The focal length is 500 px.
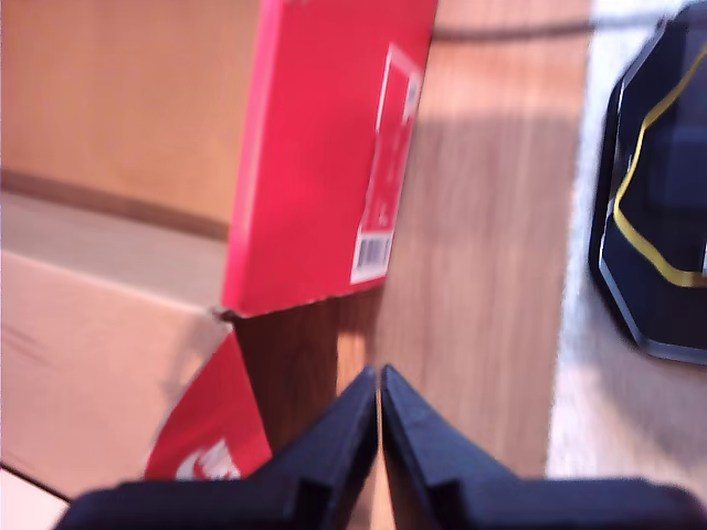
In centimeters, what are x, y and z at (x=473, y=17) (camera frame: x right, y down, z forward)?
(4.4, -10.6, 20.6)

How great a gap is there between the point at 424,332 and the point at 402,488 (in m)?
0.126

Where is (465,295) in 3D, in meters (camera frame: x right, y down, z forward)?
(0.042, 0.009, 0.212)

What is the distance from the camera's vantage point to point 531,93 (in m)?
0.198

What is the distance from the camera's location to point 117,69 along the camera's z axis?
29.3 centimetres

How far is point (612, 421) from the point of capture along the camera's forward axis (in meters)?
0.204

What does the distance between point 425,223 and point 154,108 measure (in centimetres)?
17.6

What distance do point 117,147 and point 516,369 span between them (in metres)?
0.253

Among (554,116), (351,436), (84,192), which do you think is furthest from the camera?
(84,192)

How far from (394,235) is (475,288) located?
0.139 ft

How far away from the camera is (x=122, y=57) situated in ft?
0.956

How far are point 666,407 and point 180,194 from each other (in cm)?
25.5

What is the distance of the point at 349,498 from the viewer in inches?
3.47

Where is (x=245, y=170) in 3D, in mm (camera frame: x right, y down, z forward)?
(-31, -27, 130)

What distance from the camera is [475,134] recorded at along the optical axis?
20.6 centimetres

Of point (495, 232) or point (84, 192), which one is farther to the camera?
point (84, 192)

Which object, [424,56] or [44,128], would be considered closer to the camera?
[424,56]

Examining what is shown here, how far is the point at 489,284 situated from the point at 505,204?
0.109 feet

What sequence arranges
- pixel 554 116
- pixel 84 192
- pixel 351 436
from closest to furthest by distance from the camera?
pixel 351 436, pixel 554 116, pixel 84 192

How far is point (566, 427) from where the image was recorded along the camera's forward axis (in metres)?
0.209

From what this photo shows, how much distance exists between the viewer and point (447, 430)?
0.313 ft

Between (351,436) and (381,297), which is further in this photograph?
(381,297)

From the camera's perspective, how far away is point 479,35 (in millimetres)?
205
